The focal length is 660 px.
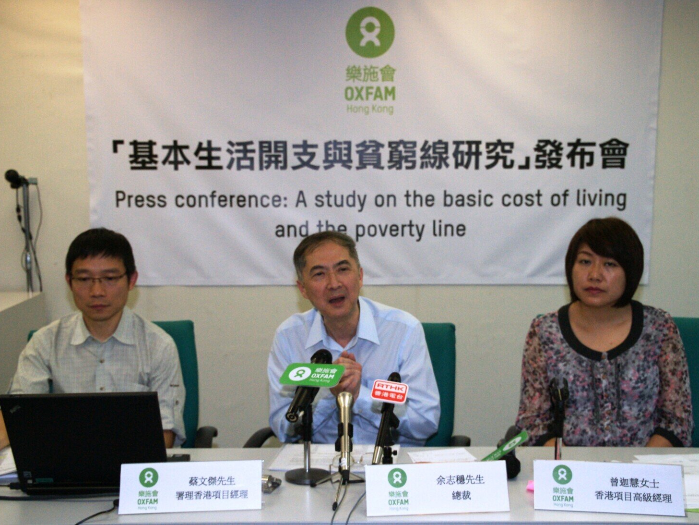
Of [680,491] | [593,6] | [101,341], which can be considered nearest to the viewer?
[680,491]

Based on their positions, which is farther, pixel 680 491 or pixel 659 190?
pixel 659 190

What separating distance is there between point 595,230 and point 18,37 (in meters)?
2.85

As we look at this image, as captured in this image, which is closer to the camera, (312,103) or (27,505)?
(27,505)

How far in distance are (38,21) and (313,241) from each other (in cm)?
208

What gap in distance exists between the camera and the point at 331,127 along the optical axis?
10.6 feet

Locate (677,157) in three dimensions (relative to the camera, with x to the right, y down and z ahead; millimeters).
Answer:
(1644, -526, 3314)

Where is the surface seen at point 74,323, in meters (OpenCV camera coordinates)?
(-0.97, 0.22, 2.32)

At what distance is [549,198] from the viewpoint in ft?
10.7

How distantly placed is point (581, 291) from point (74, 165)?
2481 millimetres

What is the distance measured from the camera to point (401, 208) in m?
3.28

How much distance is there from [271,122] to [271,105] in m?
0.08

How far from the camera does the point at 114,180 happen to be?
3254 mm

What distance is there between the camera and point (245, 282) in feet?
10.9

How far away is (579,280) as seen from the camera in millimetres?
2171

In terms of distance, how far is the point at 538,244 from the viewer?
130 inches

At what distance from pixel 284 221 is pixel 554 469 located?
81.4 inches

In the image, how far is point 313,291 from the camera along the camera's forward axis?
215 cm

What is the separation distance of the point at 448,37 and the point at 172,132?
1.43 meters

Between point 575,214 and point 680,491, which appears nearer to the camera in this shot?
point 680,491

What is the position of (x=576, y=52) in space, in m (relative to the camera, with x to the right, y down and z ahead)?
(1.11, -1.02, 3.22)

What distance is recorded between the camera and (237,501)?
1.48m

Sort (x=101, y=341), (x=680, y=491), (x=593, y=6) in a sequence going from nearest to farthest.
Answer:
(x=680, y=491) < (x=101, y=341) < (x=593, y=6)
